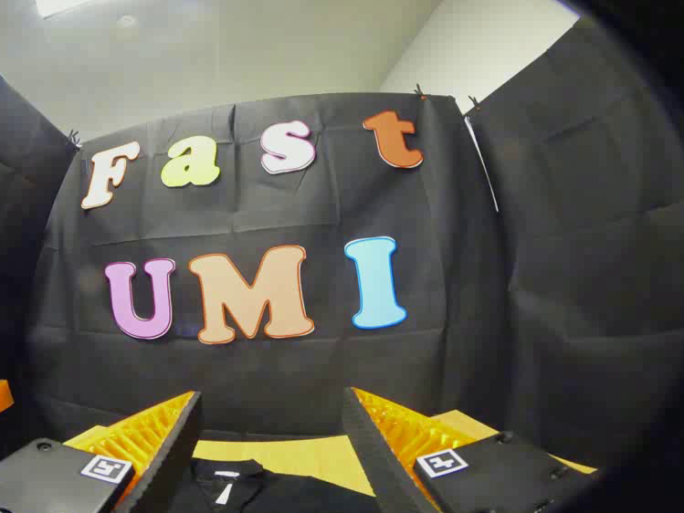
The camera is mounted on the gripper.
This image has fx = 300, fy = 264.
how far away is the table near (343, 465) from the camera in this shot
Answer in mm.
559 millimetres
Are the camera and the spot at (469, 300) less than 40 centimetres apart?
No
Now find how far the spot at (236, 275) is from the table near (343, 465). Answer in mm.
686 millimetres
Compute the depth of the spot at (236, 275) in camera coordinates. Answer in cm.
87.0 centimetres
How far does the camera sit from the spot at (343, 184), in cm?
99.6 centimetres
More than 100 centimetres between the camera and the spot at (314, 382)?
No
